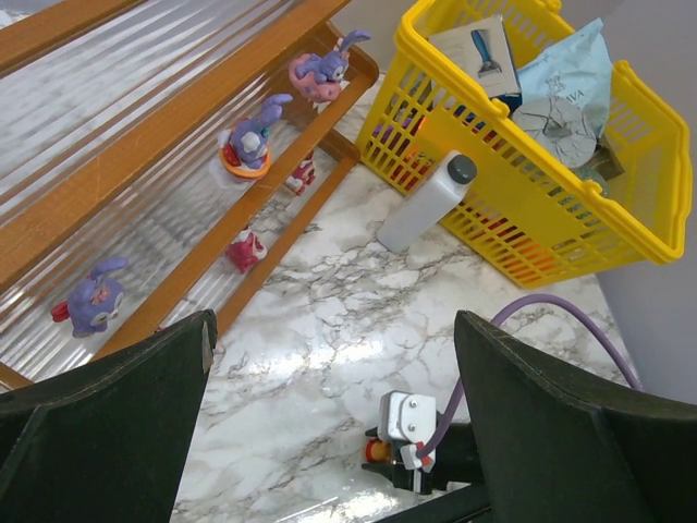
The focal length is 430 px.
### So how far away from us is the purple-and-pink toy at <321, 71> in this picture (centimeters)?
45.9 cm.

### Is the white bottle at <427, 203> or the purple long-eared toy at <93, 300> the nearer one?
The purple long-eared toy.

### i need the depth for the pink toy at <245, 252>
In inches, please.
19.0 in.

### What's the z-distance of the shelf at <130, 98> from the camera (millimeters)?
260 mm.

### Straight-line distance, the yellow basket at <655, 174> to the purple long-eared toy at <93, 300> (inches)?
29.7 in.

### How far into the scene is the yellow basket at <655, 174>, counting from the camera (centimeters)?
64.9 cm.

